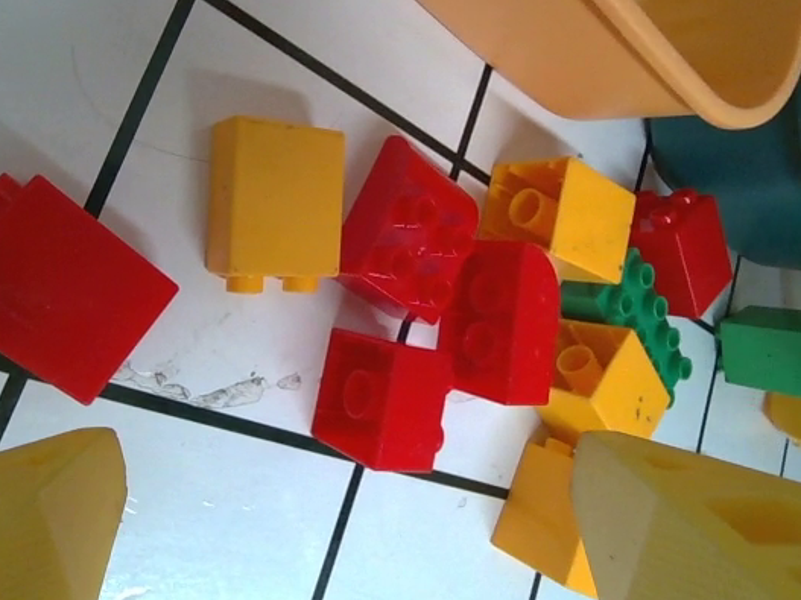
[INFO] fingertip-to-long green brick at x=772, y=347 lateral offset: 197mm right
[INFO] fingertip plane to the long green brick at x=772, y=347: 156mm
